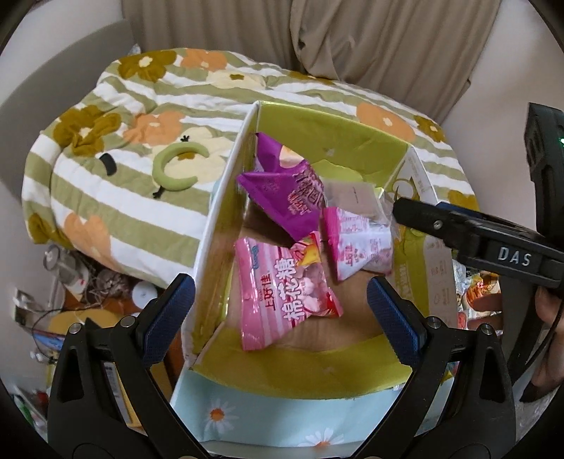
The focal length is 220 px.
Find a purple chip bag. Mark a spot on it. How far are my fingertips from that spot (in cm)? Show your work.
Where the fingertips would meet: pixel (279, 275), depth: about 13.1 cm
Purple chip bag: pixel (286, 191), depth: about 23.7 cm
Ahead = object depth - fingertip depth = 23.7 - 13.1 = 10.6 cm
Right of the fingertips: about 0.6 cm
Down from the fingertips: about -6.5 cm
Total distance = sqrt(ahead^2 + right^2 + down^2) = sqrt(10.6^2 + 0.6^2 + (-6.5)^2) = 12.4 cm
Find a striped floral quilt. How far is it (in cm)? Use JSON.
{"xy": [141, 141], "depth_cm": 61.7}
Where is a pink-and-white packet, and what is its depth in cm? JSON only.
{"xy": [360, 244], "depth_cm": 27.0}
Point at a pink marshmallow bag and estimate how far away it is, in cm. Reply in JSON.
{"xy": [282, 293], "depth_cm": 22.0}
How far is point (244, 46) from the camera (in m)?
0.963
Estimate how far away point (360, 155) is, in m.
0.323
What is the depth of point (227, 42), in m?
0.938
